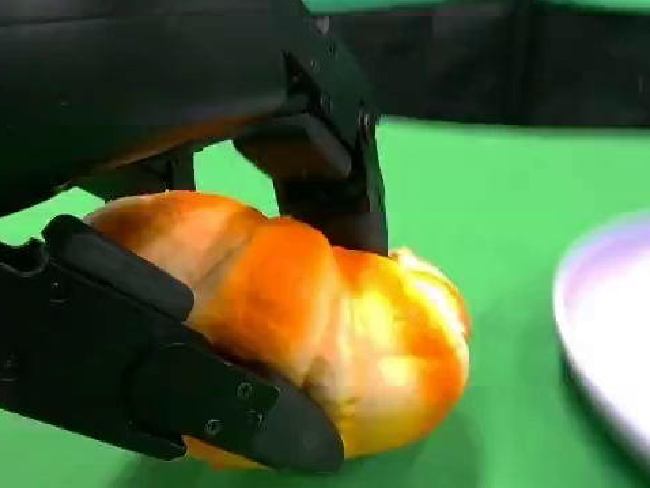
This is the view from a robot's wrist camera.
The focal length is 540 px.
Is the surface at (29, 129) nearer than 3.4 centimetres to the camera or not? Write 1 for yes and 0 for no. 0
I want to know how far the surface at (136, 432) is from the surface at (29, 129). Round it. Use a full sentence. The distance from the surface at (136, 432) to the surface at (29, 129) is 5 centimetres.
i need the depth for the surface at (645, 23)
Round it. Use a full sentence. The distance between the lens and the surface at (645, 23) is 73 centimetres.
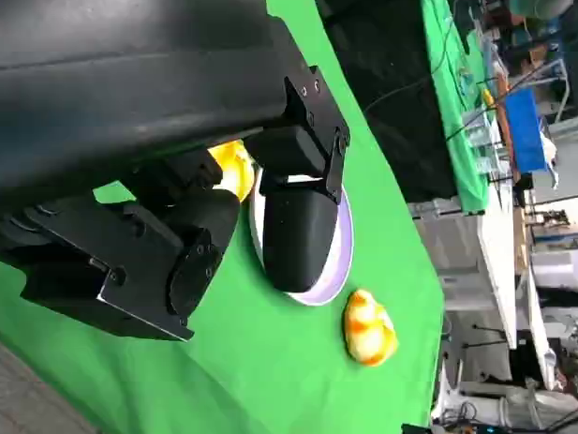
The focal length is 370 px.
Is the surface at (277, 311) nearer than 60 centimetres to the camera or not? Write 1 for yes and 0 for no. 1
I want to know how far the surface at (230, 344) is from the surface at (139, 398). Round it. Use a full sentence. The distance from the surface at (230, 344) to the surface at (139, 398) is 9 centimetres.
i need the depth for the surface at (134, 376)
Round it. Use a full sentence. The distance between the lens and the surface at (134, 376) is 26 centimetres.
